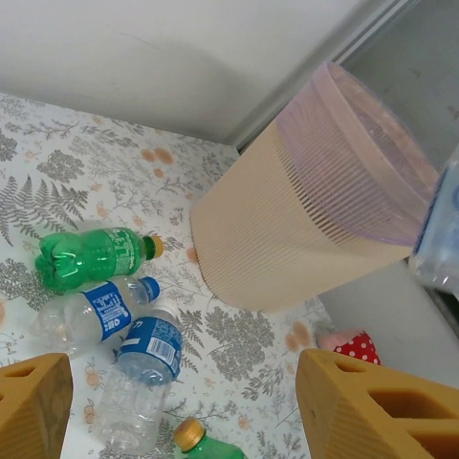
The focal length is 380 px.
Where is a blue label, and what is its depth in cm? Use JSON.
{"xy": [154, 337], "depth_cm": 38.6}
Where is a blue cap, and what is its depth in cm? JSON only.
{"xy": [152, 287], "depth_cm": 45.0}
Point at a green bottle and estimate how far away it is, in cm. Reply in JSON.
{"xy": [192, 440], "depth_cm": 37.0}
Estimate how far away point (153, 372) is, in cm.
37.0
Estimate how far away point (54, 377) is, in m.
0.083
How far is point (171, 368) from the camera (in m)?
0.380
